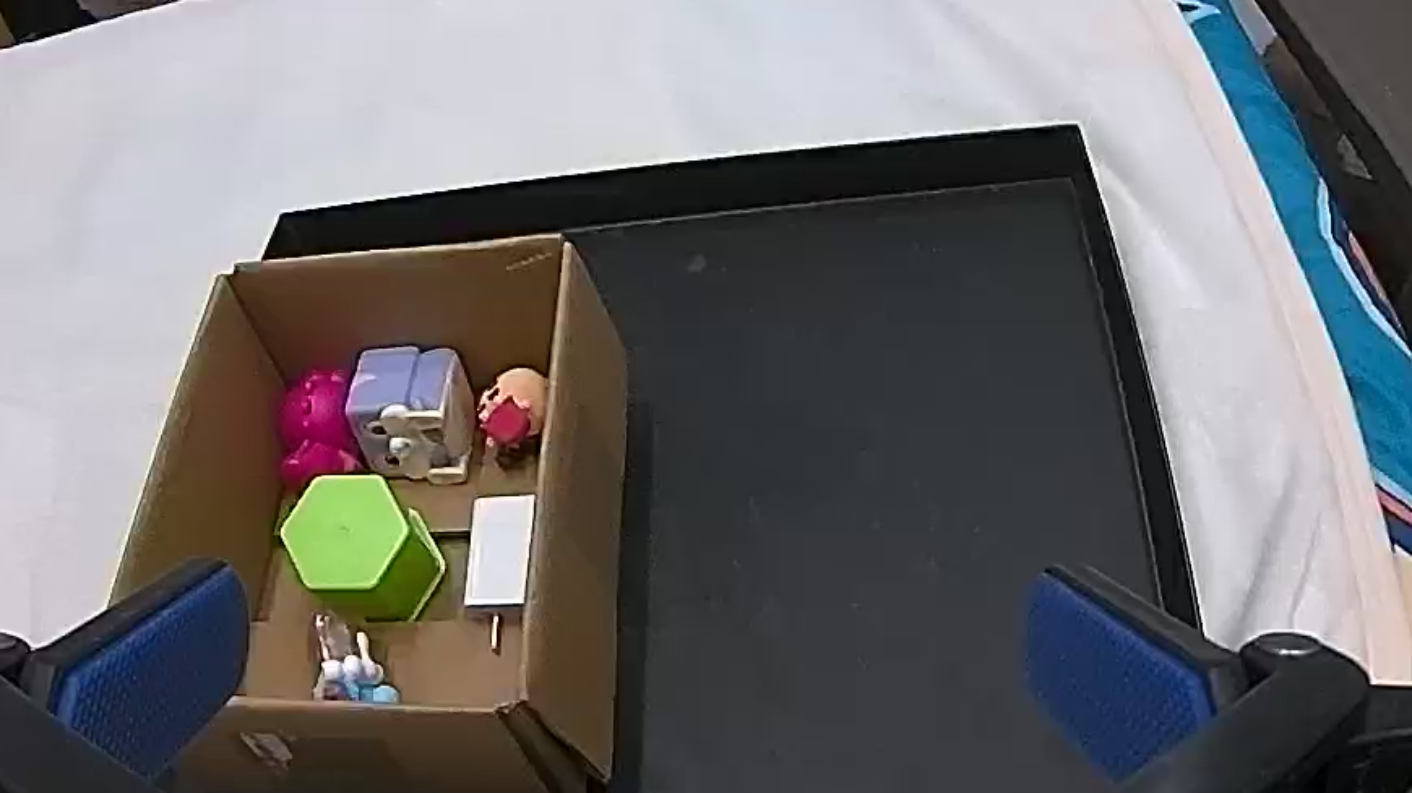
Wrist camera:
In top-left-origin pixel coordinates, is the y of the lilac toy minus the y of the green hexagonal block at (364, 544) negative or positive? negative
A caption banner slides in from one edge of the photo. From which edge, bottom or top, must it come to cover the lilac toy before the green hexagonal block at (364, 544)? top
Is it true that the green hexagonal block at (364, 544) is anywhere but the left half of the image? no
